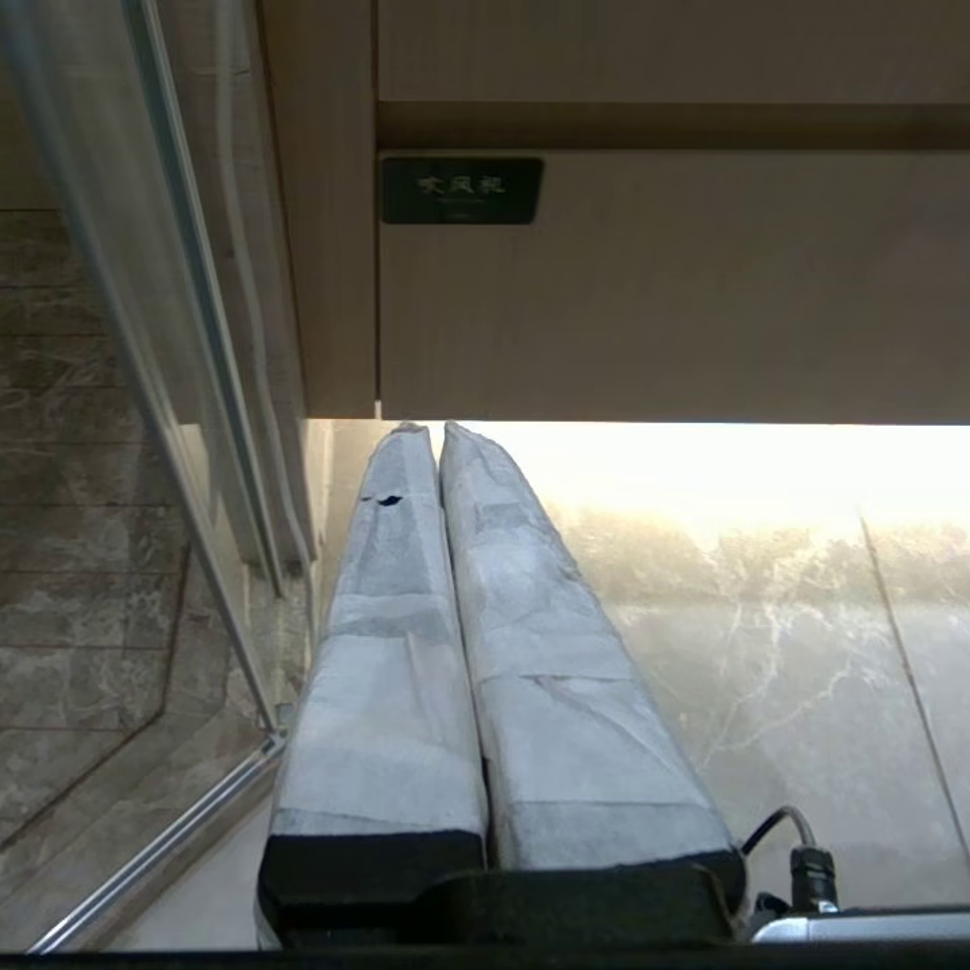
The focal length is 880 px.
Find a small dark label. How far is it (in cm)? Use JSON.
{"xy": [443, 190], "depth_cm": 51.4}
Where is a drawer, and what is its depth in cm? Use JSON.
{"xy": [965, 287], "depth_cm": 57.4}
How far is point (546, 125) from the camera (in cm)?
48.0
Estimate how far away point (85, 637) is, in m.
0.784
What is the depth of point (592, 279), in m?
0.571
